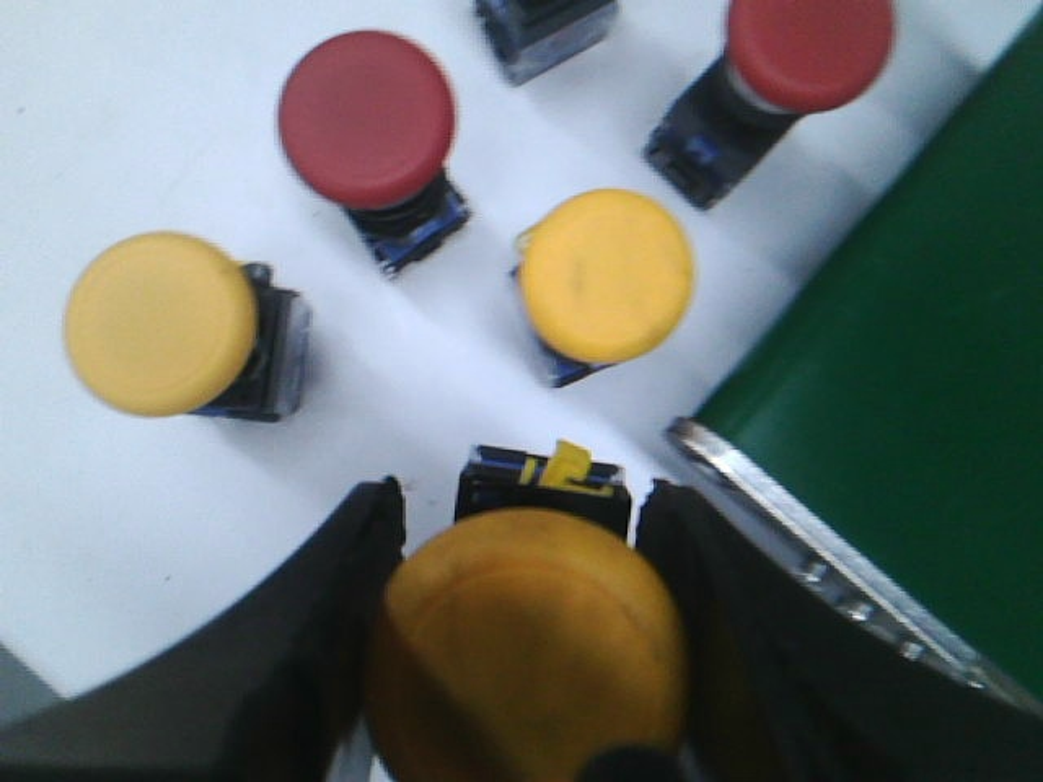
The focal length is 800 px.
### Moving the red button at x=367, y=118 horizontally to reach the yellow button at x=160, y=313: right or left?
left

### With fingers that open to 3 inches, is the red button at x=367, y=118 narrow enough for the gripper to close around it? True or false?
true

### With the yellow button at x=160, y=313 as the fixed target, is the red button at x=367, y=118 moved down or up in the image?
down

